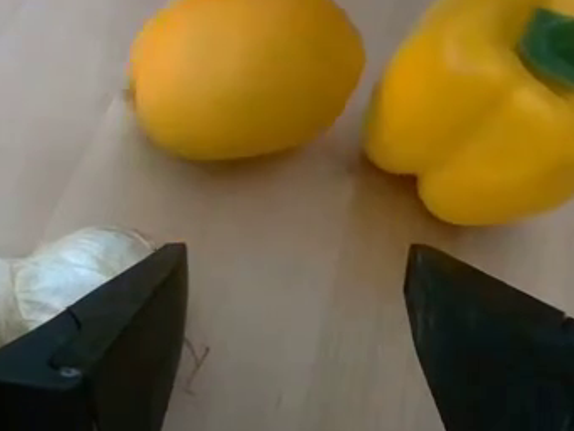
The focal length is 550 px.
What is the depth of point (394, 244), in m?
0.200
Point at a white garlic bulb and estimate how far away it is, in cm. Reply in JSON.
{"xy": [61, 270], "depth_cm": 12.6}
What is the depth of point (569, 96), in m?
0.153
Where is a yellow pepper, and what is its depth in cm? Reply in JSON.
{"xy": [515, 83], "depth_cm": 15.0}
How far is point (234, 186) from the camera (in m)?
0.193
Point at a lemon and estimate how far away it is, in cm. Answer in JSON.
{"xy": [246, 63], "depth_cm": 15.5}
